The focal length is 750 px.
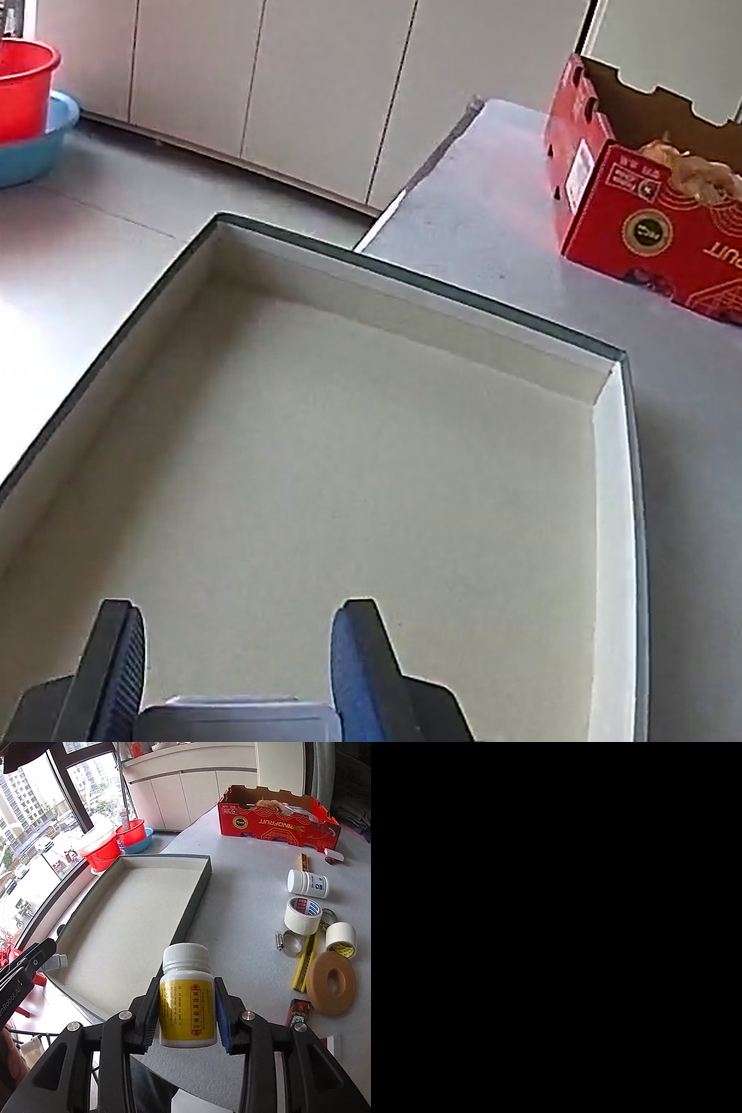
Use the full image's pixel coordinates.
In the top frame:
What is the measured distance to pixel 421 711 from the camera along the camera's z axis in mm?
89

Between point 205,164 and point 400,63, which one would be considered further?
point 205,164

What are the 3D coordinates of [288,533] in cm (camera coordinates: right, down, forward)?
(-2.8, 5.6, 25.1)

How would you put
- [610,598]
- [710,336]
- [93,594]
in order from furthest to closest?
[710,336] → [610,598] → [93,594]

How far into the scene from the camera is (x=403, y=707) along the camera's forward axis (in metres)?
0.089

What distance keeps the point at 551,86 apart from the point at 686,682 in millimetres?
1131

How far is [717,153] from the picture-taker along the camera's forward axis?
24.82 inches

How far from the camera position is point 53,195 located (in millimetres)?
1365

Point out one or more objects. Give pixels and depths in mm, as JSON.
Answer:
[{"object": "dark-rimmed tray", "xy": [615, 531], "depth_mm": 276}]

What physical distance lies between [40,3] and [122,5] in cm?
23.6

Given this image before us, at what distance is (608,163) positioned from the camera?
436mm

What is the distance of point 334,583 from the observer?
241mm

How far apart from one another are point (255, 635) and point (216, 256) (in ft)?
0.607

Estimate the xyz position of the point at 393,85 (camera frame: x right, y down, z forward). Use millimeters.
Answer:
(57, -521, 1295)

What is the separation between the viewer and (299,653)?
0.712 feet

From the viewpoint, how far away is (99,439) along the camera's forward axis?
0.255m

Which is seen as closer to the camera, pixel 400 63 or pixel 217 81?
pixel 400 63

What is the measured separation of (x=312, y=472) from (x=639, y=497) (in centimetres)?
12.6
